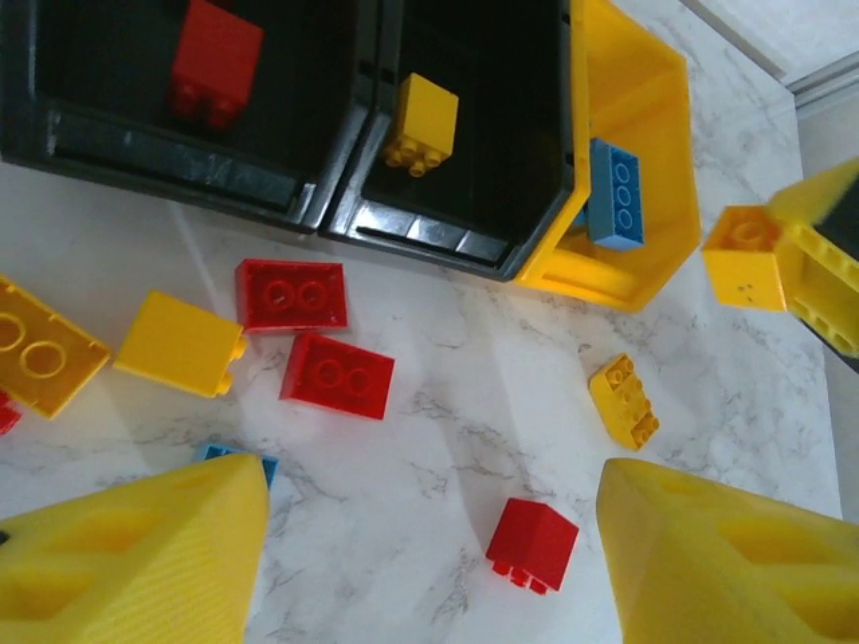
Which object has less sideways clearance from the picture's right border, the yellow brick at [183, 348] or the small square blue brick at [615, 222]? the small square blue brick
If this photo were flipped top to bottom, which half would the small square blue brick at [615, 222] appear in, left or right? right
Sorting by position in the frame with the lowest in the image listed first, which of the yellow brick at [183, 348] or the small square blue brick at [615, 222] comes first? the yellow brick
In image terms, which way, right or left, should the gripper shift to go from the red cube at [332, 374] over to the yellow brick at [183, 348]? left
